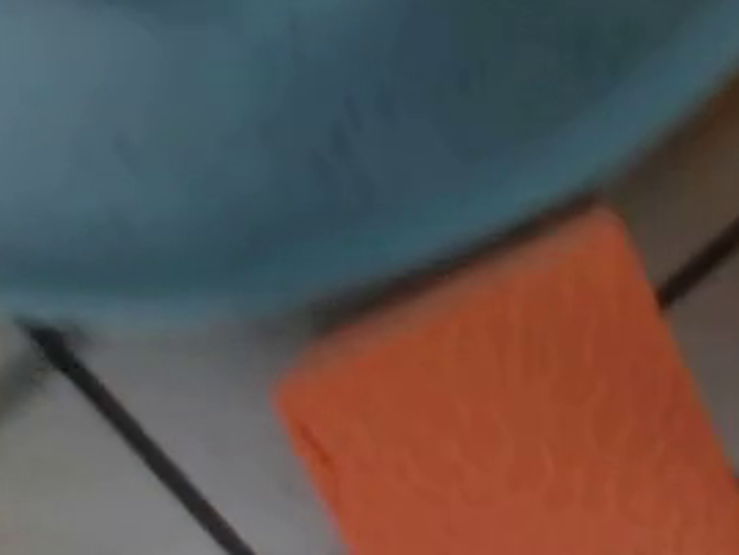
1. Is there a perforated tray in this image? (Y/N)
N.
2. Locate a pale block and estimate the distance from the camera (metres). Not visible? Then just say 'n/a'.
n/a
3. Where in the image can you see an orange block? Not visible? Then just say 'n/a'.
column 528, row 449
